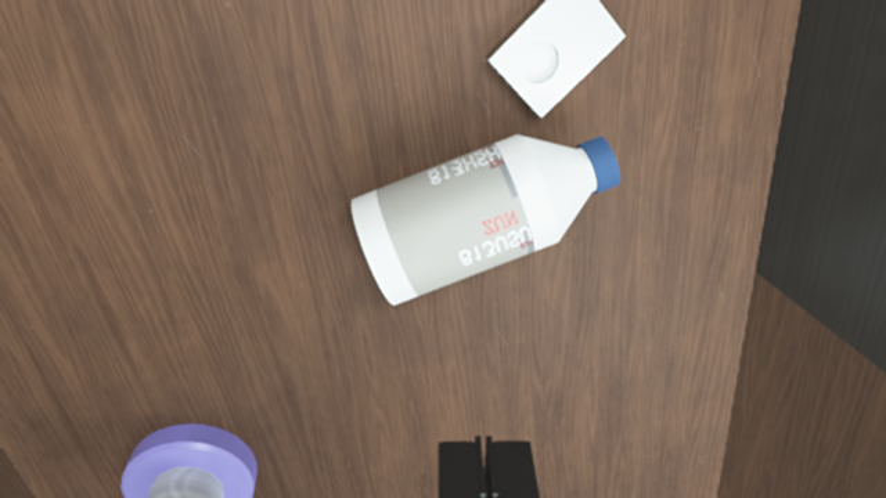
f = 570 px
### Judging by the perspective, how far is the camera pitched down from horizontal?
62°

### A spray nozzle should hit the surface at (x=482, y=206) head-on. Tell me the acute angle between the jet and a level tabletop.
62°

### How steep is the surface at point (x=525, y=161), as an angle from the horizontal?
55°

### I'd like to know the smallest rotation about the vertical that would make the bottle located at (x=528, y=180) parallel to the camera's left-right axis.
20°

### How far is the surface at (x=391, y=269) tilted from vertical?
85°

